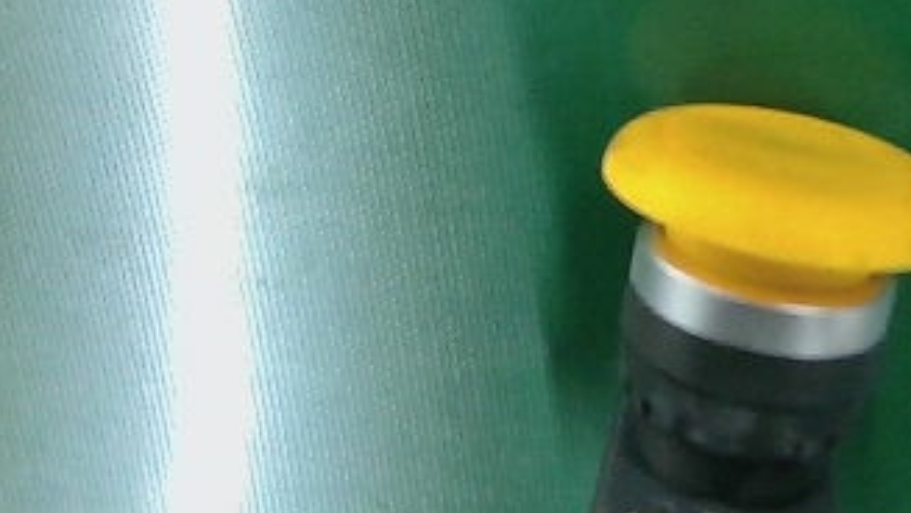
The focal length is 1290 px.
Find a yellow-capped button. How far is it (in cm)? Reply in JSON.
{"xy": [773, 204], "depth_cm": 14.6}
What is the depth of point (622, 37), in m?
0.156
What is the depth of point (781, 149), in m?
0.151
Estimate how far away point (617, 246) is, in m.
0.162
